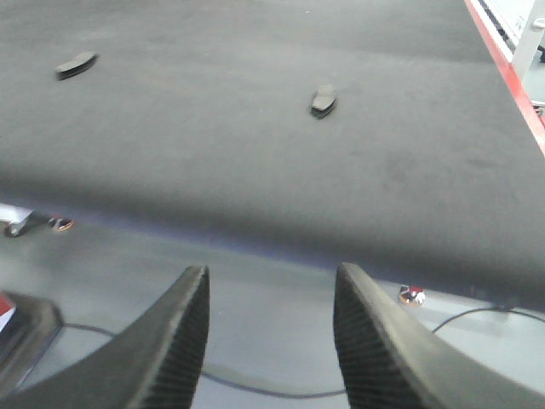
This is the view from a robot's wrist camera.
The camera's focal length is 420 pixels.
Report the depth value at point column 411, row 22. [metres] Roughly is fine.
Point column 411, row 22 sits about 1.15 m away.
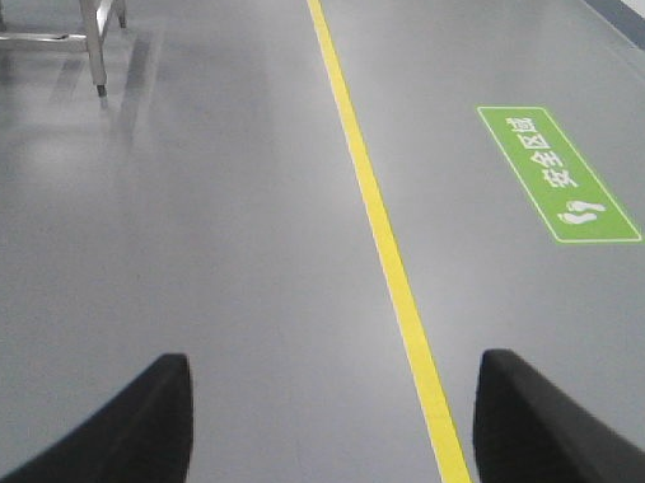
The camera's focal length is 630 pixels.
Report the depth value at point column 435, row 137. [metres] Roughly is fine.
Point column 435, row 137 sits about 2.15 m away.
